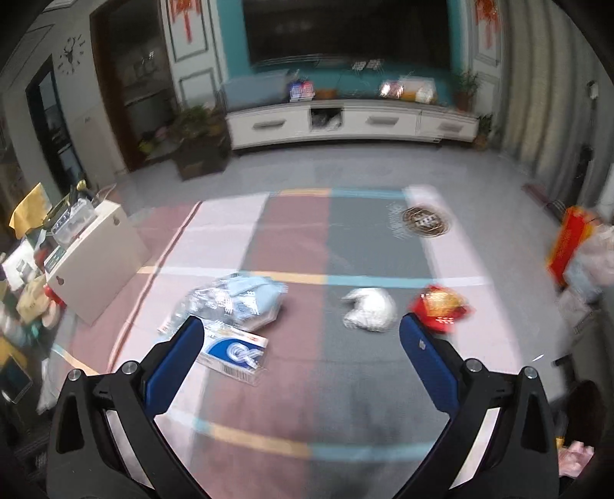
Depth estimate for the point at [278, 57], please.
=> 1.372 metres
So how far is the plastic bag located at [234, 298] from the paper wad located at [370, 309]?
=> 0.144 metres
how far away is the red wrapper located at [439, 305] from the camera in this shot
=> 0.226 metres
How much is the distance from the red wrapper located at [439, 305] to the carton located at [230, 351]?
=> 0.230 metres
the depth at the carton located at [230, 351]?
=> 0.220 metres
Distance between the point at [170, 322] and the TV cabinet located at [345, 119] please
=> 1.703 metres
